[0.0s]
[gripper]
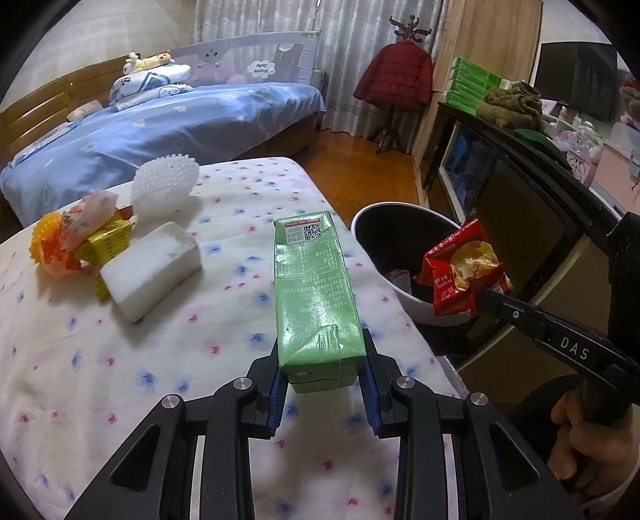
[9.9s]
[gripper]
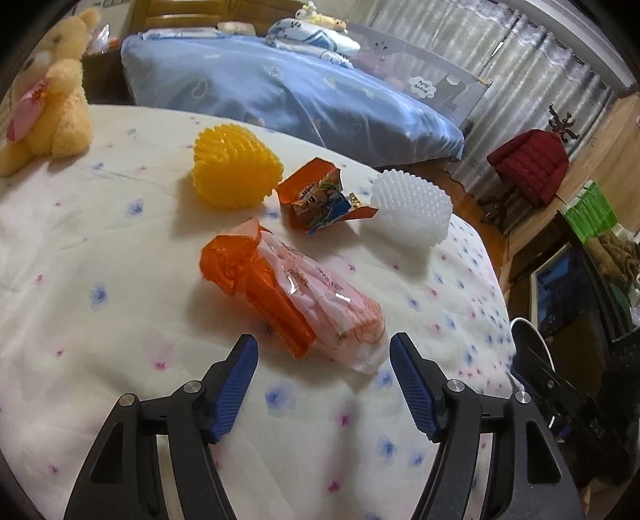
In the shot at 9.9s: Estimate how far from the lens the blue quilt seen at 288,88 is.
36.1 cm
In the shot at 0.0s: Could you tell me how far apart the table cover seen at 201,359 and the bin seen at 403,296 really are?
17.4 cm
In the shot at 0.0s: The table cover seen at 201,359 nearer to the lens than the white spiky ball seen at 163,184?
yep
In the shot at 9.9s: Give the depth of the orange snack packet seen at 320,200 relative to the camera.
18.9 cm
